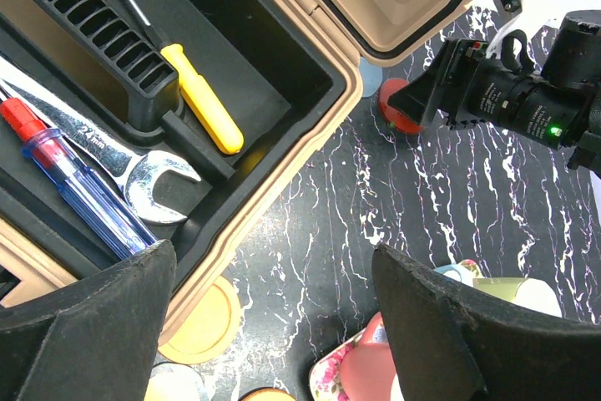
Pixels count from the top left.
Which border of the image, left or right, is nearer to the red coaster @ [398, 120]?
=> right
After spinning the image half a turn, is the red coaster @ [398, 120] on the left-hand side?
=> yes
